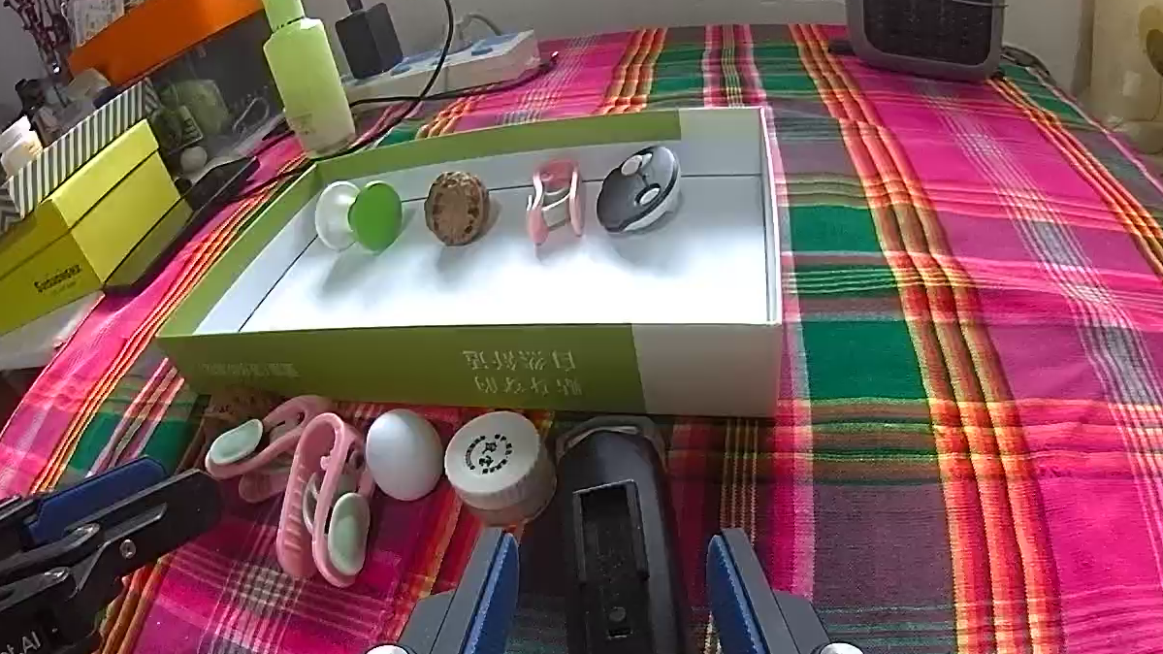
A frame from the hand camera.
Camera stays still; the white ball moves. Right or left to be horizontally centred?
right
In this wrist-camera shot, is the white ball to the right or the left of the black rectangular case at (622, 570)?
left
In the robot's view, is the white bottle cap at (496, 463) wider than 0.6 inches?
yes
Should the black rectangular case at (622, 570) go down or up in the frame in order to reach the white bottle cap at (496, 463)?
up
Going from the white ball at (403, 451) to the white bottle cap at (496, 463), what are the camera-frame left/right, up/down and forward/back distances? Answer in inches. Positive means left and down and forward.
-1.1, +0.1, -0.2
